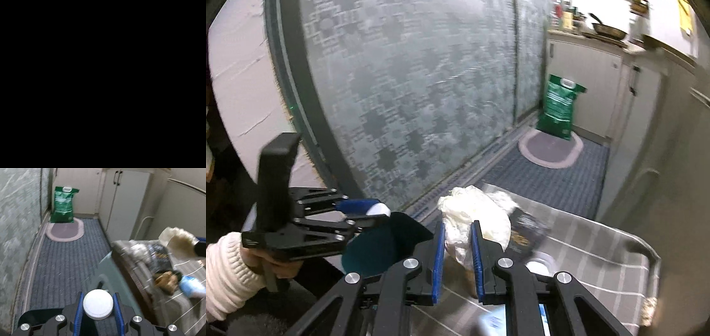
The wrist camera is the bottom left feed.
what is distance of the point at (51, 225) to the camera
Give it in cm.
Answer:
roughly 118 cm
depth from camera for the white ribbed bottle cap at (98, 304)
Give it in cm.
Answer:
roughly 11 cm
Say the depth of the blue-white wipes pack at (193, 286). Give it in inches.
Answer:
roughly 7 in
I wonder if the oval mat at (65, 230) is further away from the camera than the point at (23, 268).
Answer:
yep
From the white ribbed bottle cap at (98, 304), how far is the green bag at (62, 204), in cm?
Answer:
roughly 129 cm
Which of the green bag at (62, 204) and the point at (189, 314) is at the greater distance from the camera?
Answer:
the green bag at (62, 204)
